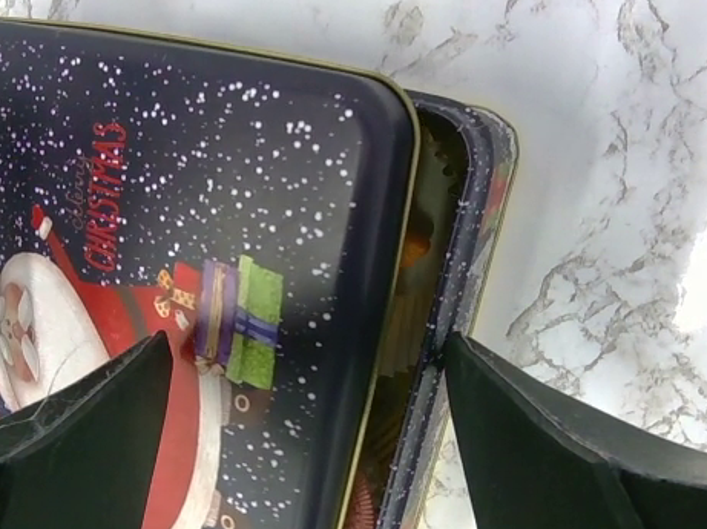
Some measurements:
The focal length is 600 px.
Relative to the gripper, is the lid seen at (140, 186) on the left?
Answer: yes
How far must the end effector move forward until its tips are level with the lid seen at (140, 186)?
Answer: 1.4 in ahead.
